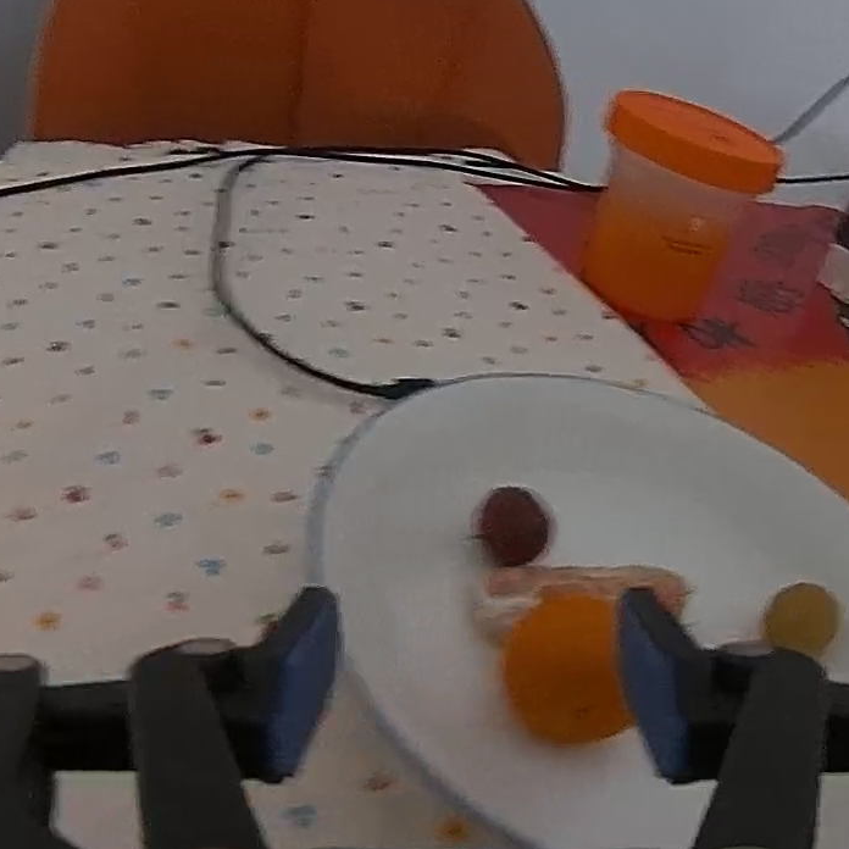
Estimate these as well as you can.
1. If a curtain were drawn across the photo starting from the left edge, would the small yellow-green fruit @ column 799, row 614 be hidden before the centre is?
No
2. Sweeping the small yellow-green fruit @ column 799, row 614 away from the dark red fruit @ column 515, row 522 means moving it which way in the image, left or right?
Right
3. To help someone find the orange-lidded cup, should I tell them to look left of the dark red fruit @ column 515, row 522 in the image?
No
